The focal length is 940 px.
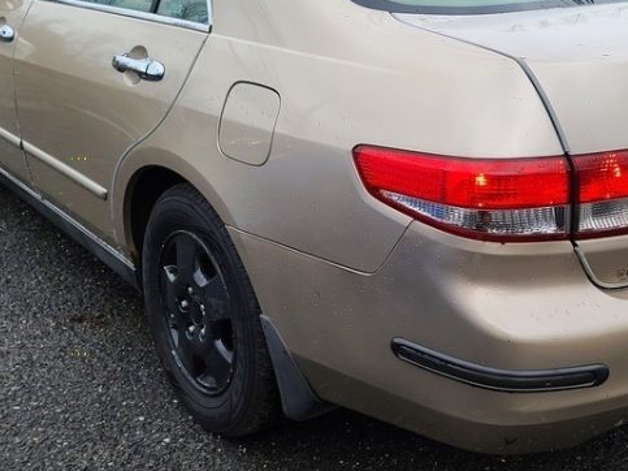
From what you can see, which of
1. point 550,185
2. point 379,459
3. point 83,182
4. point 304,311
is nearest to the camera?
point 550,185

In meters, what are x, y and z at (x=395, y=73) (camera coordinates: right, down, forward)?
(0.18, -0.35, 2.02)

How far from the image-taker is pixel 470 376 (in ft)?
6.42

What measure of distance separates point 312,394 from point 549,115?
96 cm

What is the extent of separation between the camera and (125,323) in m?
3.50

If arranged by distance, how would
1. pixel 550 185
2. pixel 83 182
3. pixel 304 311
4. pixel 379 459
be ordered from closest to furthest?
pixel 550 185, pixel 304 311, pixel 379 459, pixel 83 182

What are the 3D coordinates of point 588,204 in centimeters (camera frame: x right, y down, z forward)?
(57, -6, 190)

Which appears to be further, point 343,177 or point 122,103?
point 122,103

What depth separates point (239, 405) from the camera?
2602 millimetres

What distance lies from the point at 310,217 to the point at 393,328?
1.03ft

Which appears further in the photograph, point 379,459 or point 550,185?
point 379,459

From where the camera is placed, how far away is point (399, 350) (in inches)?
81.0

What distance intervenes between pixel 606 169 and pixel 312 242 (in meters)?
0.68

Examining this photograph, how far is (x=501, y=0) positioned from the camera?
2417 mm

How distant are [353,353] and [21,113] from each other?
76.6 inches

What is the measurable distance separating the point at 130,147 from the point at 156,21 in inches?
14.7

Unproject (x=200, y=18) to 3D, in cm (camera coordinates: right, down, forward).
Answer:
(-31, -59, 259)

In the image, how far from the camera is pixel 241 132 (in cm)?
231

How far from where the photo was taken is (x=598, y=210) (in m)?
1.91

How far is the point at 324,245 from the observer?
6.94 ft

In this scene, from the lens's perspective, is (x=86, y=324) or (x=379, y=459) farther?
(x=86, y=324)

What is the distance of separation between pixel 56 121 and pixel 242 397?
1262mm

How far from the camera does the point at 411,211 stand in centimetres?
195
